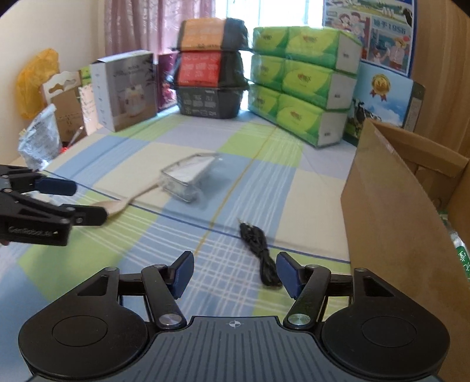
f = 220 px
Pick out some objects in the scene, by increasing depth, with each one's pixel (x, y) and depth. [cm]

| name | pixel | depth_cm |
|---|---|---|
| black cable bundle | [253, 236] | 22.9 |
| wooden spoon | [112, 207] | 26.7 |
| clear plastic container | [182, 179] | 26.8 |
| green tissue pack | [339, 50] | 28.5 |
| green tissue pack | [327, 89] | 33.5 |
| cardboard box | [380, 94] | 33.9 |
| green tissue pack | [318, 127] | 38.5 |
| green tissue pack | [273, 40] | 39.4 |
| cardboard box | [123, 84] | 40.7 |
| black plastic food container | [219, 69] | 43.1 |
| green tissue pack | [268, 71] | 45.0 |
| black plastic food container | [219, 103] | 48.1 |
| green tissue pack | [263, 101] | 50.6 |
| cardboard box | [166, 97] | 55.0 |
| cardboard box | [69, 115] | 85.0 |

